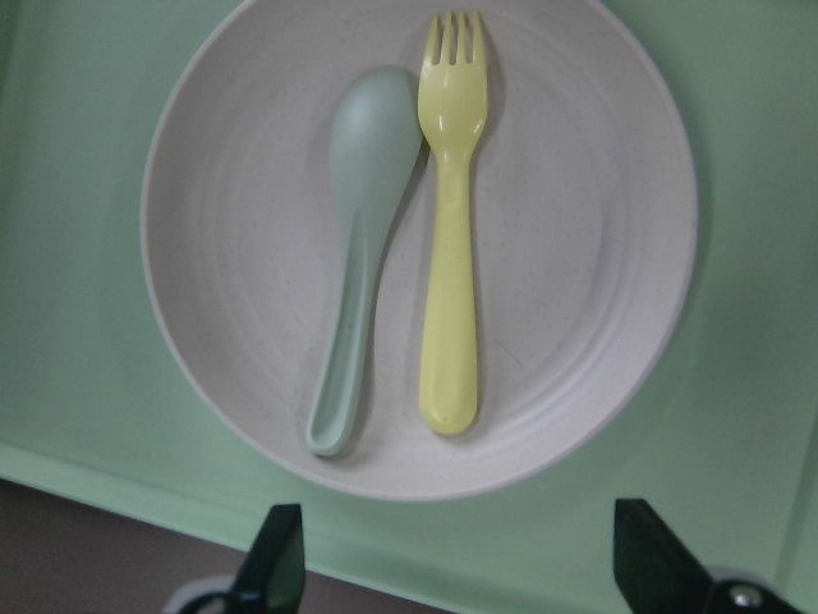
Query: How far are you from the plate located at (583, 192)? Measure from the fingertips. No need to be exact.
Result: 133 millimeters
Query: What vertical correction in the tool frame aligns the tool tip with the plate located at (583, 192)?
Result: 95 millimeters up
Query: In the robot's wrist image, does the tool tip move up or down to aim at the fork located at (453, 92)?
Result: Up
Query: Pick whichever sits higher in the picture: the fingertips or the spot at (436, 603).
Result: The fingertips
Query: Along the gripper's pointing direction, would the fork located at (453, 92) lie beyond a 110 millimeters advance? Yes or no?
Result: No
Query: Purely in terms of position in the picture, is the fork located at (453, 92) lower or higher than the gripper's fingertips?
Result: Higher
